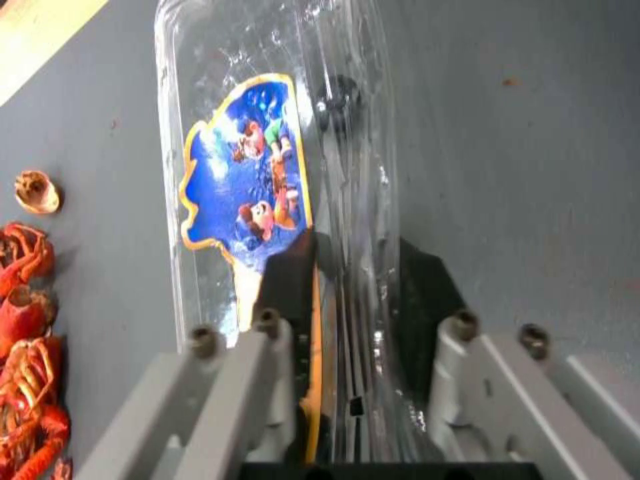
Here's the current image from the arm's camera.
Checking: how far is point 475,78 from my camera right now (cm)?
That's 14 centimetres.

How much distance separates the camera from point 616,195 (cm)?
Depth: 11 centimetres.

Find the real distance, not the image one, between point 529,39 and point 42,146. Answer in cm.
My estimate is 38 centimetres.

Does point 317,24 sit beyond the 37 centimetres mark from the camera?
Nope

